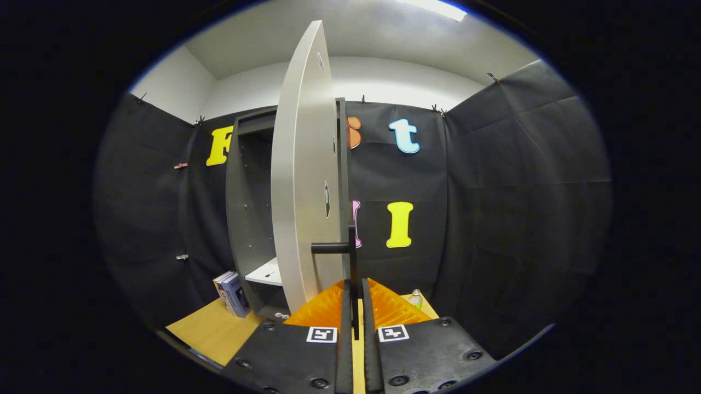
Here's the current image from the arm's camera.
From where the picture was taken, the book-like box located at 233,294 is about 50.4 cm away.
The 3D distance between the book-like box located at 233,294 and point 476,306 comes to 113.6 cm.
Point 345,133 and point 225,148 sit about 88.5 cm from each other.
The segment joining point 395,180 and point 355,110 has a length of 51.2 cm.
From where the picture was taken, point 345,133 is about 41.2 cm away.
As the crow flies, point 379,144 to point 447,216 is 60.7 cm.
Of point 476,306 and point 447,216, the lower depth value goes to point 476,306.
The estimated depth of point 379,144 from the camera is 90.2 cm.
